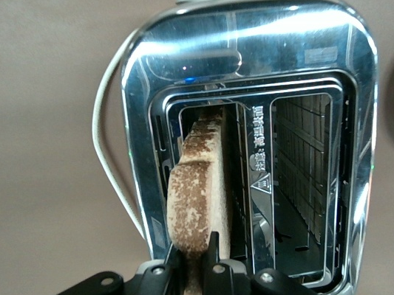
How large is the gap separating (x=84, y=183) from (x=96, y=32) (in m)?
0.180

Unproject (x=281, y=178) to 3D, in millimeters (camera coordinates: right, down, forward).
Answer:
(77, 29, 257)

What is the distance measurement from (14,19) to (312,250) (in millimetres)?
361

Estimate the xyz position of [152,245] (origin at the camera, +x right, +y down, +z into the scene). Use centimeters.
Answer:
(-2.9, 6.4, 18.8)

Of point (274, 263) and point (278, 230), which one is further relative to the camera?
point (278, 230)

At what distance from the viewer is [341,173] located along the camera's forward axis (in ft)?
0.589

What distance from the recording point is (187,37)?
147 mm

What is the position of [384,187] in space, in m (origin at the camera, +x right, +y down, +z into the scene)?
(0.267, 0.058, 0.392)

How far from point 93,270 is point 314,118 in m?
0.369

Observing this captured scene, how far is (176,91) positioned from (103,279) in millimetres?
95

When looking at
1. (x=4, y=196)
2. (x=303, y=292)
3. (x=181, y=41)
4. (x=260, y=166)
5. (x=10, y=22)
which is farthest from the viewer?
(x=4, y=196)

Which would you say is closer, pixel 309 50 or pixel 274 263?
pixel 309 50

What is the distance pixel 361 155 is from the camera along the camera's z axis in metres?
0.174

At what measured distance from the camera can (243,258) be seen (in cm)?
20.2

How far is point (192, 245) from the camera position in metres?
0.136

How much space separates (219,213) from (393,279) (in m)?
0.455

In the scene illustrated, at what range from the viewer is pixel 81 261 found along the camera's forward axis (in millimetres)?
404

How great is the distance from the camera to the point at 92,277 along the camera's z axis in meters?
0.116

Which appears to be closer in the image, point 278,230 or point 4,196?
point 278,230

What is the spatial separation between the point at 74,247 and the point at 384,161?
43.9cm

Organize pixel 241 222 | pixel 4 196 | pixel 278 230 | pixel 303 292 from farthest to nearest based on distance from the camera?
pixel 4 196 > pixel 278 230 > pixel 241 222 > pixel 303 292

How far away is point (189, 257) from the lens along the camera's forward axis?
138 millimetres

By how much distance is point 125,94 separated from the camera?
15.8 cm
